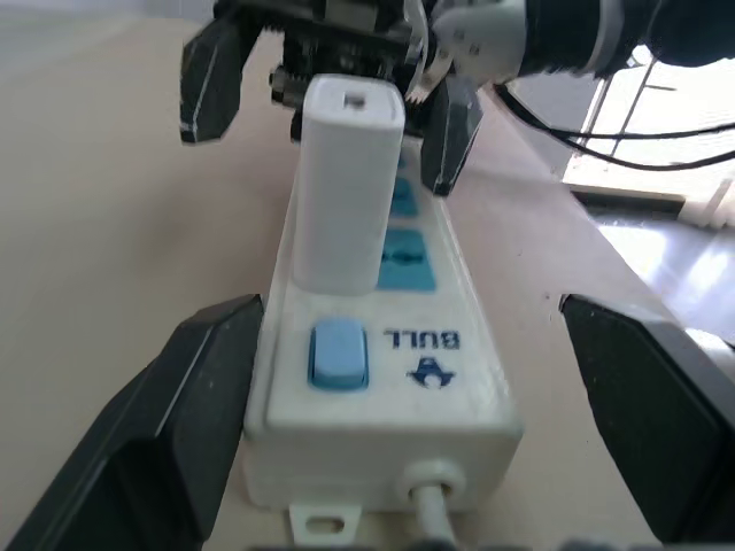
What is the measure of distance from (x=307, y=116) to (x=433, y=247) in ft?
0.198

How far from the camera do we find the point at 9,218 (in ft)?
0.593

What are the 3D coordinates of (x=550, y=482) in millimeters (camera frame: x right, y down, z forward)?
(48, 54, 119)

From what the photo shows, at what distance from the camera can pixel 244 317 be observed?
0.320 feet

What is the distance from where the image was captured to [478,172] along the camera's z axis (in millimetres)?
276

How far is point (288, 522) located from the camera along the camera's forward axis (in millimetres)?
102

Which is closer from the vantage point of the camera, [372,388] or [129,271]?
[372,388]

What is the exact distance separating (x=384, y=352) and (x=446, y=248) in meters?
0.049

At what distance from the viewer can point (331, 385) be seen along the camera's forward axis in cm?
9.0

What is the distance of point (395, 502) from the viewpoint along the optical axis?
0.323ft

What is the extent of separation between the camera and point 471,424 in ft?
0.293

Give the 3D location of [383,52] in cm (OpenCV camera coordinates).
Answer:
(0.6, -8.1, 16.1)

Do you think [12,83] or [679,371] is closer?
[679,371]

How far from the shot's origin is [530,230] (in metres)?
0.225

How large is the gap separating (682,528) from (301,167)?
0.302 ft

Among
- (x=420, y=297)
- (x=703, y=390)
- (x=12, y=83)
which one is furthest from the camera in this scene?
(x=12, y=83)

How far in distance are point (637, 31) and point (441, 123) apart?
0.605 feet
